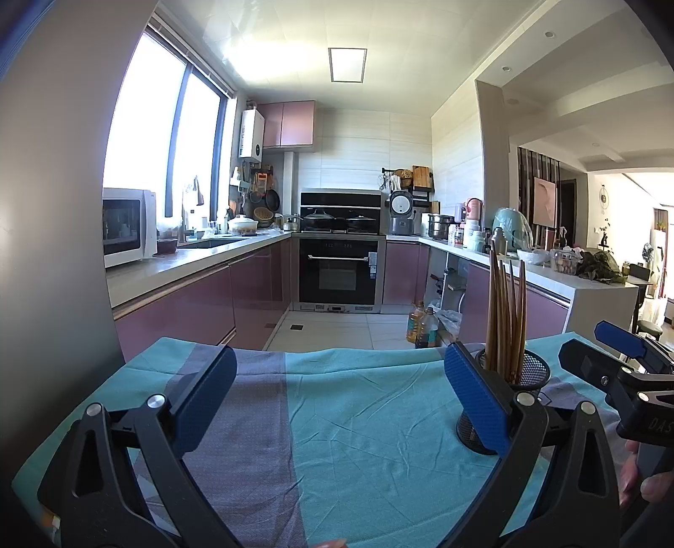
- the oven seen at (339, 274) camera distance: 2544 millimetres
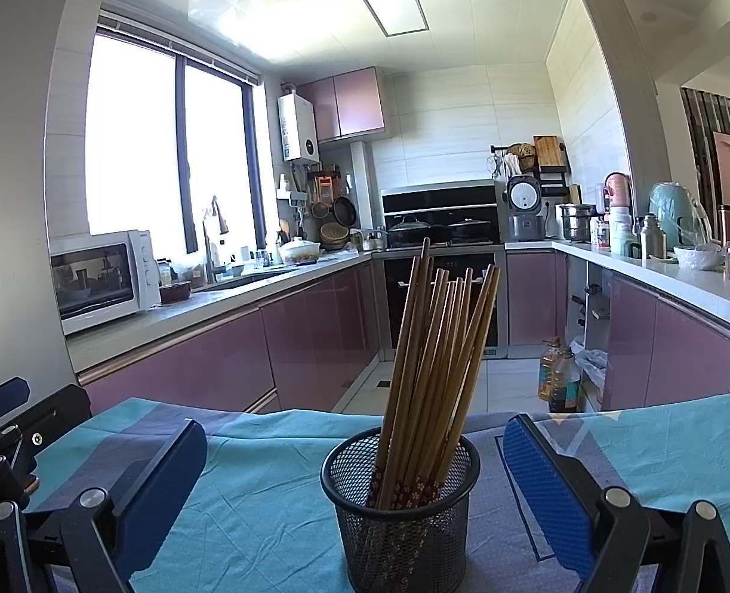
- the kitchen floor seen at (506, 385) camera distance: 2015 millimetres
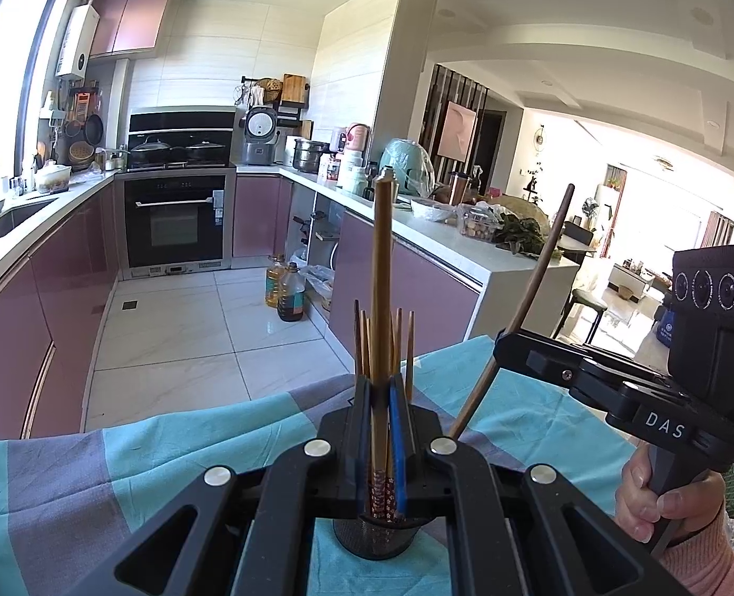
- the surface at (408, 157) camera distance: 1615 millimetres
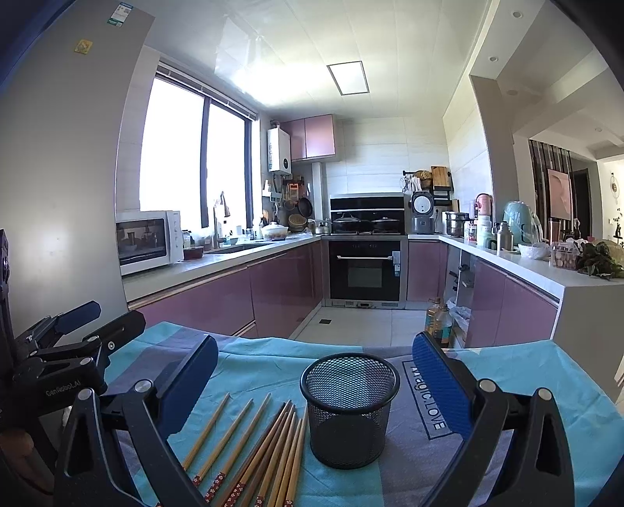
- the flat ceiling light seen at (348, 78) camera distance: 1638 millimetres
